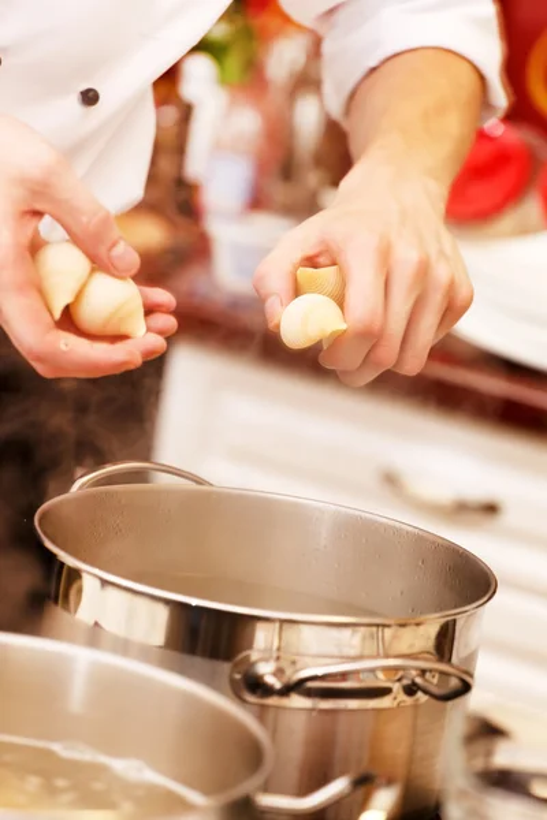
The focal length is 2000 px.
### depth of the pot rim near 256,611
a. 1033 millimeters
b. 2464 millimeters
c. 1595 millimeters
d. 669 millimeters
a

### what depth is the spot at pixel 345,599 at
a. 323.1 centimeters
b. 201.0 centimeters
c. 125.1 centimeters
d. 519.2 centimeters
c

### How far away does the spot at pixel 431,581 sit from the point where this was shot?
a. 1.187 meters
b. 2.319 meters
a

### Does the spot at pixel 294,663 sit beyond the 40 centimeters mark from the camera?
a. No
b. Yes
b

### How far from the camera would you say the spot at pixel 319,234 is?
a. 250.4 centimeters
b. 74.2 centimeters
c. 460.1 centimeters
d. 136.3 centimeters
d

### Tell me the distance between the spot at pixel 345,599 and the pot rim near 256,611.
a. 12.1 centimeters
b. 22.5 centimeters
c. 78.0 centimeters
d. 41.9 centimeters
b

